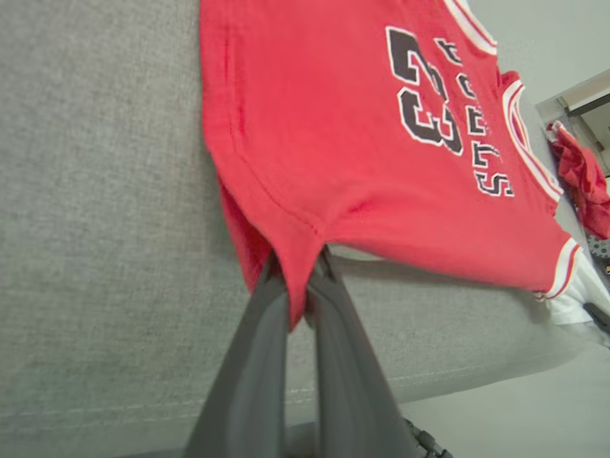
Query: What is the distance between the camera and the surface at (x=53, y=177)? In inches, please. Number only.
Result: 3.7
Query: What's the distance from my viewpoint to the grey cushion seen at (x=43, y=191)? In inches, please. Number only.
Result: 3.7
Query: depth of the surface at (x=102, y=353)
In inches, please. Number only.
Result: 3.9
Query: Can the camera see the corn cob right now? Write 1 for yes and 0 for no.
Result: 0
